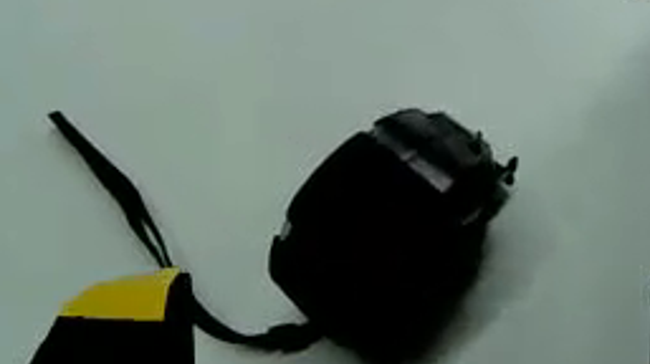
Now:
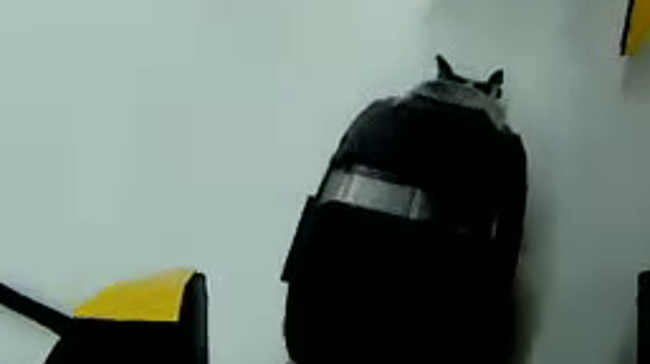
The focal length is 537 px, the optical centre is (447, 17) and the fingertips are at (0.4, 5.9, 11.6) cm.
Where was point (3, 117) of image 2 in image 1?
[153, 41]
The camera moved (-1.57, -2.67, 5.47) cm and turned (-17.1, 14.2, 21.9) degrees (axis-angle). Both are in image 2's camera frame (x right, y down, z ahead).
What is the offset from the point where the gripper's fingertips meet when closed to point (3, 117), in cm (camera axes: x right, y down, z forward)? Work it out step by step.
In image 1: (153, 41)
Lens distortion: too large to triangulate
Depth ~ 20.1 cm
Right of the camera ~ -22.7 cm
Down from the camera ~ 5.1 cm
From the fingertips = (right, down, depth) - fingertips = (-22.7, 5.1, 20.1) - (0.4, 5.9, 11.6) = (-23.1, -0.8, 8.5) cm
Between the fingers? no
